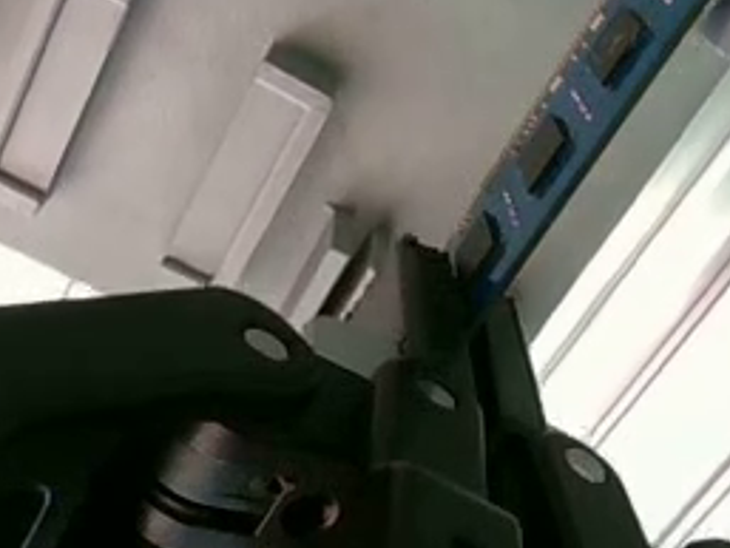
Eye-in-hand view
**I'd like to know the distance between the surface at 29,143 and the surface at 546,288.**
Around 125 millimeters.

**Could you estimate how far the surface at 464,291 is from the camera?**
Around 161 millimeters.

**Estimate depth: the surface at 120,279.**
Around 278 millimeters.

